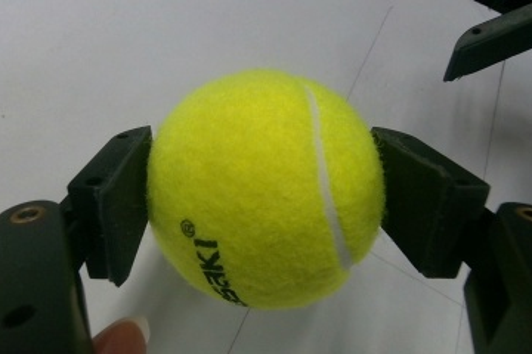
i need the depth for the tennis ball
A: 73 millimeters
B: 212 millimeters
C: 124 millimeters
A: 73 millimeters
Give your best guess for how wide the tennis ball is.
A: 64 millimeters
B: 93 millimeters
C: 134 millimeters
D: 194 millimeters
A: 64 millimeters
